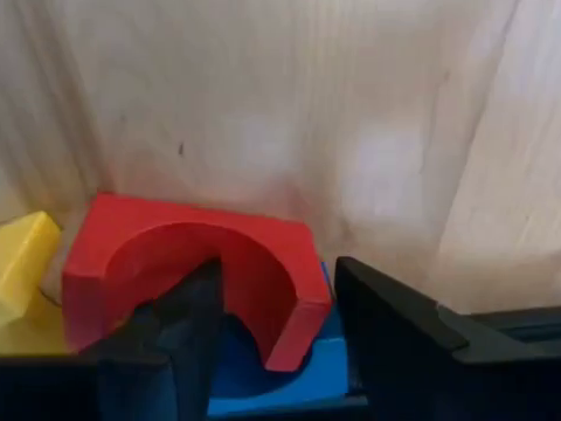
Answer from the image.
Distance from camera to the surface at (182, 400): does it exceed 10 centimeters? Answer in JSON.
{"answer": false}
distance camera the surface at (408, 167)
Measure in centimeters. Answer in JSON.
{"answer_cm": 10.3}
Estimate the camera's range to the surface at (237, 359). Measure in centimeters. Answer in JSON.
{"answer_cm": 10.4}
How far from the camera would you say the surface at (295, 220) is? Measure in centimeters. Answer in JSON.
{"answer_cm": 11.0}
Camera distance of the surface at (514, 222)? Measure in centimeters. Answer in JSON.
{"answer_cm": 12.0}
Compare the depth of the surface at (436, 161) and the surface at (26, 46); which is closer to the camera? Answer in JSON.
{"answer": "surface at (26, 46)"}
